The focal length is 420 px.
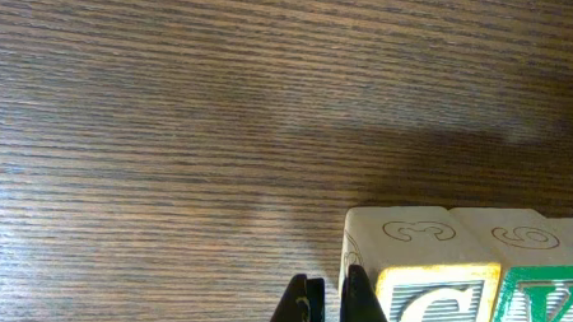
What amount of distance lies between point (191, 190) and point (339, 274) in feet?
0.162

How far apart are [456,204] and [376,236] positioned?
0.034 metres

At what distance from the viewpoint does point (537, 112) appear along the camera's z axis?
0.364ft

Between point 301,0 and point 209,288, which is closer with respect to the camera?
point 301,0

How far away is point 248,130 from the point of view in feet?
0.349

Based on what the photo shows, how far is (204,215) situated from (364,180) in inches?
1.75

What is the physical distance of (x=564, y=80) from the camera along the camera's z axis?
109 millimetres

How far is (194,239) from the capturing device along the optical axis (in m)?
0.115

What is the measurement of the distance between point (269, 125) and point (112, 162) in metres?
0.040

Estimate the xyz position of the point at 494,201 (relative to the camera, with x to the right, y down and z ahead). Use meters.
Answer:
(0.062, 0.012, 0.119)

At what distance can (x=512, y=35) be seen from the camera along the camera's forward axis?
0.104 m

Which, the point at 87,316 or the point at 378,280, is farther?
the point at 87,316

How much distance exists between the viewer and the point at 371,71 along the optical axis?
0.104m

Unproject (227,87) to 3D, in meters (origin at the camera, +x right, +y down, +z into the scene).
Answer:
(-0.014, -0.018, 0.102)

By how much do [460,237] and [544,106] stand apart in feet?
0.154

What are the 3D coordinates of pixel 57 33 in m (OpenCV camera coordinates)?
(-0.051, -0.029, 0.096)

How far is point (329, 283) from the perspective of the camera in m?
0.123

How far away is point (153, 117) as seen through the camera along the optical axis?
0.339 feet

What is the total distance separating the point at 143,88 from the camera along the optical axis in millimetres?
101
